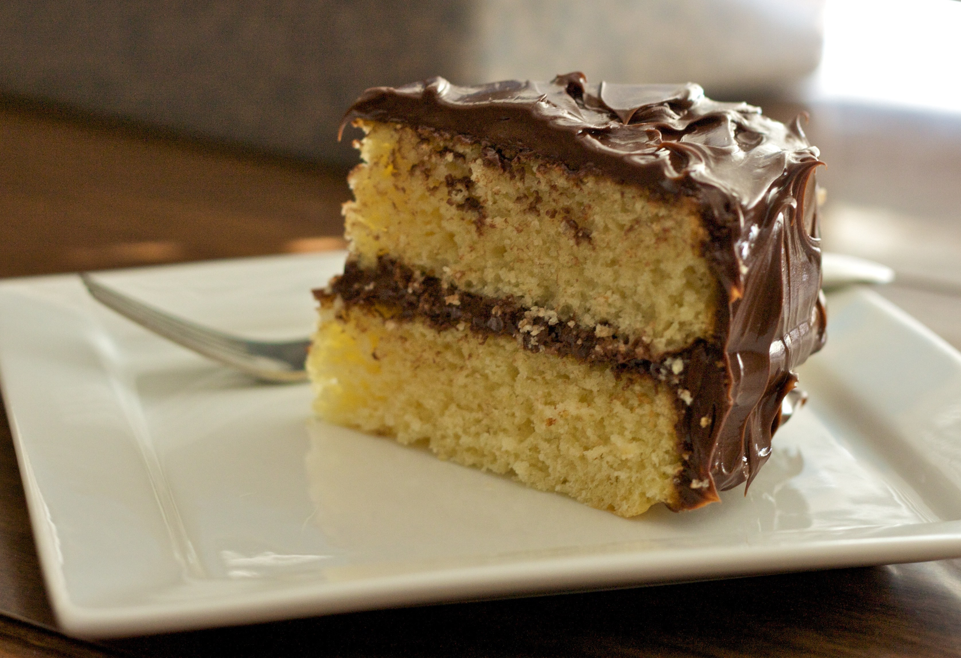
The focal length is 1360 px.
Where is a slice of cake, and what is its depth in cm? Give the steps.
Pixel: (573, 285)
Opposite edges: (346, 265), (823, 308)
Size in the image = √((823 - 346)² + (308 - 265)²) = 479 px
Real size ≈ 10.1 cm
Depth = focal length · real size / size in the image = 1360 · 10.1 / 479 = 28.7 cm
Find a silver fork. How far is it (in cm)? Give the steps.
Pixel: (293, 351)
Opposite edges: (97, 299), (893, 276)
Size in the image = √((893 - 97)² + (299 - 276)²) = 796 px
Real size ≈ 19.9 cm
Depth = focal length · real size / size in the image = 1360 · 19.9 / 796 = 34.0 cm
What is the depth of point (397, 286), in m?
0.315
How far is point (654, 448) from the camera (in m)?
0.282
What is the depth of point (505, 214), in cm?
29.4
